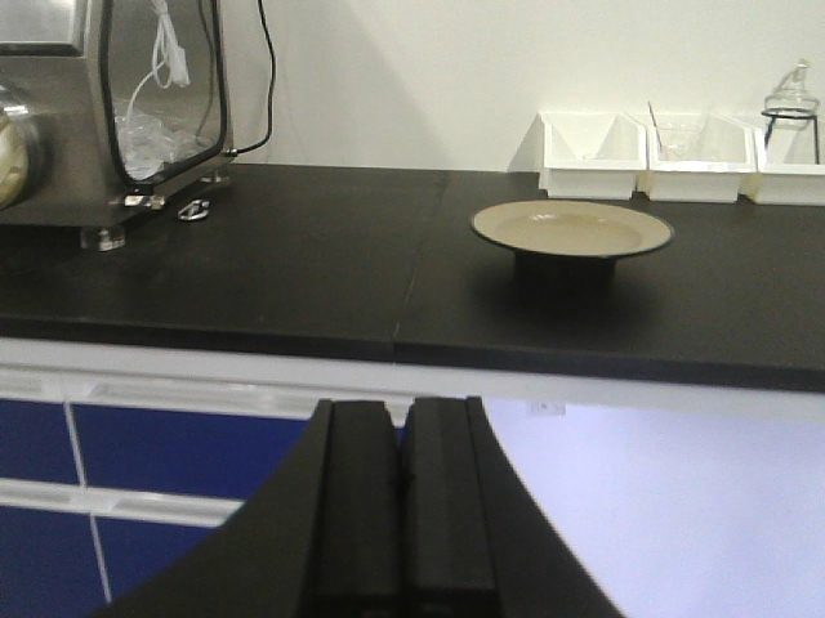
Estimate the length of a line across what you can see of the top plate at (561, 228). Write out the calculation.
True span ≈ 21.6 cm
Endpoints: (472, 224), (671, 233)
Span in the image = √((671 − 472)² + (233 − 224)²) = 199 px
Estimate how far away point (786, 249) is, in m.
0.802
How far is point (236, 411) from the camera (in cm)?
65.1
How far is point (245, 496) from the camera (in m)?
0.690
